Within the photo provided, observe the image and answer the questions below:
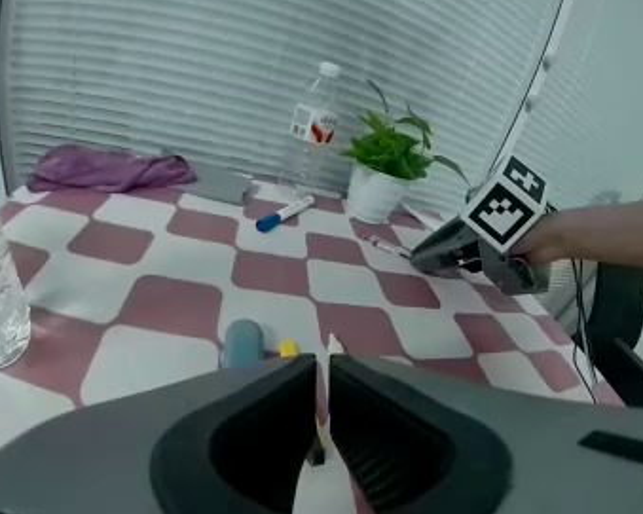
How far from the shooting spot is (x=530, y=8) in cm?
40.7

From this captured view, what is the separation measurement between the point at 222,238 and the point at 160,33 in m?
0.376

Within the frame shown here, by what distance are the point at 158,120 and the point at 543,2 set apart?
880mm

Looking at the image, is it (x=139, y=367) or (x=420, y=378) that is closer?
(x=420, y=378)

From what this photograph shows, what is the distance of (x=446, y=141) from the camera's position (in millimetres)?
583

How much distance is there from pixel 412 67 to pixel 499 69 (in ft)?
0.754

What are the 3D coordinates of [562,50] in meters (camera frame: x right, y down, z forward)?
(0.598, -0.482, 0.460)

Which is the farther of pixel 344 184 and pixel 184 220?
pixel 344 184

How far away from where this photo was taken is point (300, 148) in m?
0.429

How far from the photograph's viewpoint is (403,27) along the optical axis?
1.372ft

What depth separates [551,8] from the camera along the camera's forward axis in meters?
0.404

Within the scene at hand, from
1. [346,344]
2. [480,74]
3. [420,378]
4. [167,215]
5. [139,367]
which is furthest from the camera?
[480,74]

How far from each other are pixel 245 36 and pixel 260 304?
436 millimetres

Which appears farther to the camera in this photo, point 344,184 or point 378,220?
point 344,184

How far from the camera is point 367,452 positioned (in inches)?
3.40

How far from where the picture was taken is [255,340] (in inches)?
8.65

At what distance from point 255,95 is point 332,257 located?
32.6 cm

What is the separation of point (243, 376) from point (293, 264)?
258mm

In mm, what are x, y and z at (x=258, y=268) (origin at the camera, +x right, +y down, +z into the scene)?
(-70, 14, 319)

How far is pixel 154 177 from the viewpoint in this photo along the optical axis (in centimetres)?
37.1

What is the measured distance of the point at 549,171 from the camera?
0.692 m

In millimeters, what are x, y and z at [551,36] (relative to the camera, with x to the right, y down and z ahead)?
(541, -489, 434)

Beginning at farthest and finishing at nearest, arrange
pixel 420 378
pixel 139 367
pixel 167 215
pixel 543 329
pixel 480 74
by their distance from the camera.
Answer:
pixel 480 74 > pixel 543 329 > pixel 167 215 > pixel 139 367 > pixel 420 378
